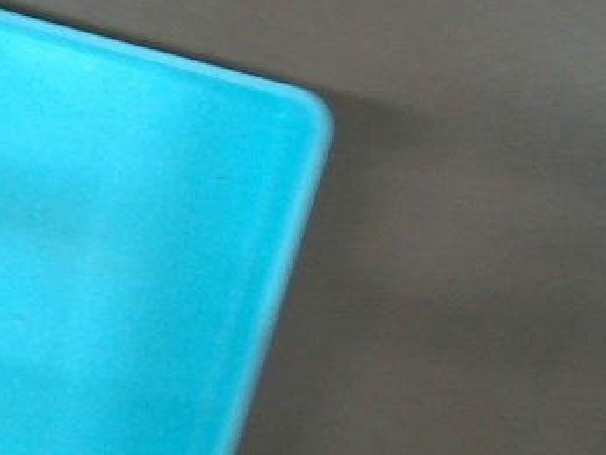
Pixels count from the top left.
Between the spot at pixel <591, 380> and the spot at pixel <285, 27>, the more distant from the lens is the spot at pixel <591, 380>.
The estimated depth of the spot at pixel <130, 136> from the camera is 13.0 in.
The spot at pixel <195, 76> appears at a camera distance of 12.8 in.
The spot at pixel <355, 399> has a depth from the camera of 14.7 in.
